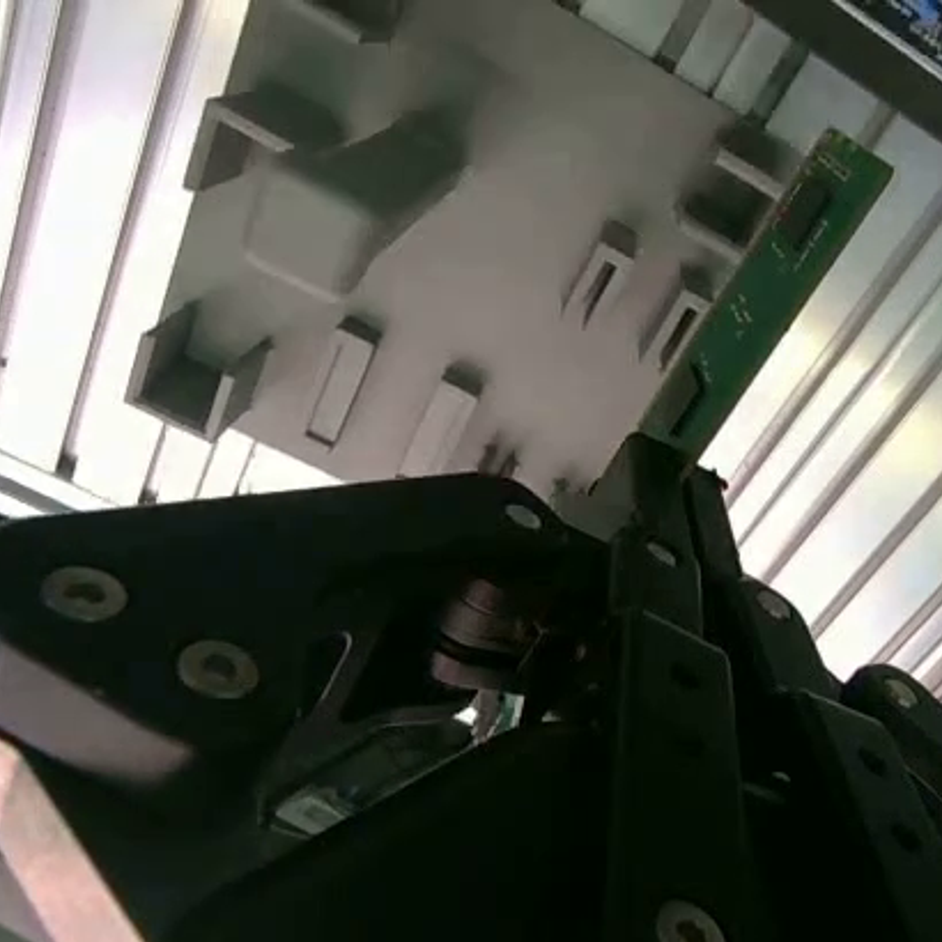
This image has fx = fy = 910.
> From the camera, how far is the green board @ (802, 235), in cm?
16.6 centimetres
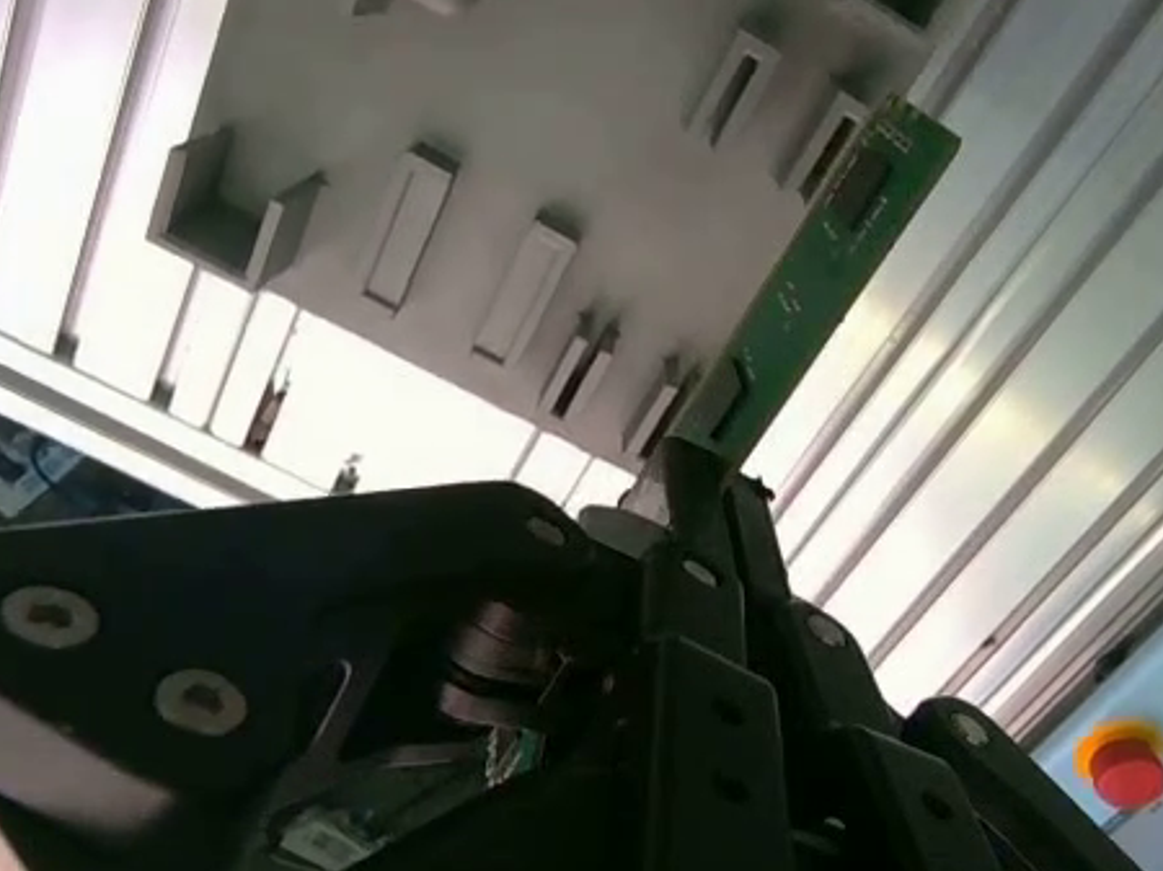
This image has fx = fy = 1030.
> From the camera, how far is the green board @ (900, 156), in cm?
16.2 centimetres
